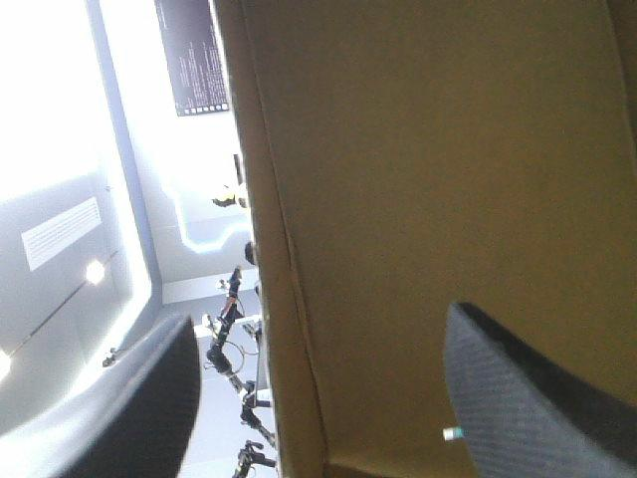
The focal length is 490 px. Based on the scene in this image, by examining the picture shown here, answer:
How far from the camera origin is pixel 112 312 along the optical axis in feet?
14.95

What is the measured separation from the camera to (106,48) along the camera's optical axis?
15.888ft

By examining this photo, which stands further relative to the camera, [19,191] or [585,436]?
[19,191]

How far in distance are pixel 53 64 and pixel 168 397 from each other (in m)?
4.42

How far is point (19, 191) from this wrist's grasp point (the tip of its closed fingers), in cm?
370.7

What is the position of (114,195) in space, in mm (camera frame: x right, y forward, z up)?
(-1930, 4794, 182)

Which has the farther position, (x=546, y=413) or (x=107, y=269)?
(x=107, y=269)

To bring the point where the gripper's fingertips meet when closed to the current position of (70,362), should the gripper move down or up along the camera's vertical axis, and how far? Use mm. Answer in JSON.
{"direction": "down", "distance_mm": 1078}

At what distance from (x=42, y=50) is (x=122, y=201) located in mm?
1599

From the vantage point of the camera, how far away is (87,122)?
14.327ft

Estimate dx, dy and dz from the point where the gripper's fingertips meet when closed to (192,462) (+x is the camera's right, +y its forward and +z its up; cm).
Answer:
(-88.2, 348.0, -176.9)

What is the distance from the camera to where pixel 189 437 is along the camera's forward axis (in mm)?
112

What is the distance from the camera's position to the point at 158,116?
16.741 feet

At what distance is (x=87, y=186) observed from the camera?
426.3 cm

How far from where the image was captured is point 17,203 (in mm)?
3235

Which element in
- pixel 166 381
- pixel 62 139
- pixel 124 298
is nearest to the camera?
pixel 166 381

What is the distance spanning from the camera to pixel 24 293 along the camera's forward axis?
3213 mm

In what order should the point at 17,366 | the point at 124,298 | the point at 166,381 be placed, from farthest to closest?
the point at 124,298
the point at 17,366
the point at 166,381

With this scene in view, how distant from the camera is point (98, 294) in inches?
169.21

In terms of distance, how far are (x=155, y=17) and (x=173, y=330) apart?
555.8 cm

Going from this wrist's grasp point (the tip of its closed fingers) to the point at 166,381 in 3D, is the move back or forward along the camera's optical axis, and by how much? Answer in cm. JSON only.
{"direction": "back", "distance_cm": 2.2}

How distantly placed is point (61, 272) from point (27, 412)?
3.293 feet

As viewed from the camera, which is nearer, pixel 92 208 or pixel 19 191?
pixel 19 191

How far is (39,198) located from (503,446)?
3.95m

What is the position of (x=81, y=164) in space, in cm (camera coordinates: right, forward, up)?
(-196.9, 419.1, 42.0)

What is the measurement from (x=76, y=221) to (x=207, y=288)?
5.452 feet

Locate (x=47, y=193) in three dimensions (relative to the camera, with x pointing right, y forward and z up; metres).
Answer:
(-1.944, 3.619, 0.151)
